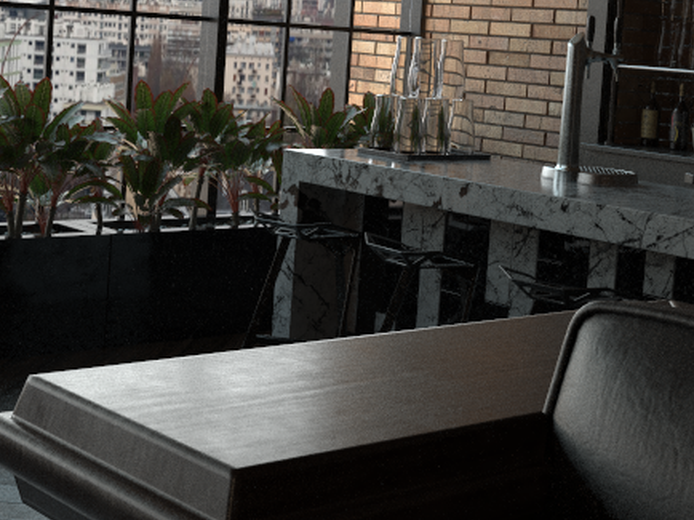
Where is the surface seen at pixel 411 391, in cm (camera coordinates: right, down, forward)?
(3, 6, 66)

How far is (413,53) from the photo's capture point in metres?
4.93

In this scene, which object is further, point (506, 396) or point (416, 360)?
point (416, 360)

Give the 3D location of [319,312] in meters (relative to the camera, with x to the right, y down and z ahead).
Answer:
(-0.10, 0.18, 5.05)

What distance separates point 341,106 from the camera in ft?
23.2

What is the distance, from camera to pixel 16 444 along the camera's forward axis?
0.63 m

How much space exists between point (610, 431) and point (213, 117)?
18.2 ft

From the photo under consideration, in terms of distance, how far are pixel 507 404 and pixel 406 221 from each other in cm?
415

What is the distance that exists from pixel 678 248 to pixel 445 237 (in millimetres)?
1134

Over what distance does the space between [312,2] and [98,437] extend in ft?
21.0

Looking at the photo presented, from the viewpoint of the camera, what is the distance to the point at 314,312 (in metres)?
5.03

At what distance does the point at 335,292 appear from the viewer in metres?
5.08

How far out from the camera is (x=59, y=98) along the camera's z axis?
20.1 ft

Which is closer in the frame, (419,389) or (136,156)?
(419,389)

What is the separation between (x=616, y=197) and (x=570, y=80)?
1.66ft

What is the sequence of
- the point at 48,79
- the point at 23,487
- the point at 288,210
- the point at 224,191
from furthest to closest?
the point at 224,191, the point at 48,79, the point at 288,210, the point at 23,487

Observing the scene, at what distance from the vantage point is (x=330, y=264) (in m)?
5.04

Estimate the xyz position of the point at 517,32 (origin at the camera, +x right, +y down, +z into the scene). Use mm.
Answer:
(815, -1088, 6716)

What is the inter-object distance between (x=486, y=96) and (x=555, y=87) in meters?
0.45

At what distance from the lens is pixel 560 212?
13.0 ft

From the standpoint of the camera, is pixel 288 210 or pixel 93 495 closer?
pixel 93 495

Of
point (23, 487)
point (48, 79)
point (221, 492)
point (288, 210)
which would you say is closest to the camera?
point (221, 492)

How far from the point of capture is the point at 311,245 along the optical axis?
4975 mm
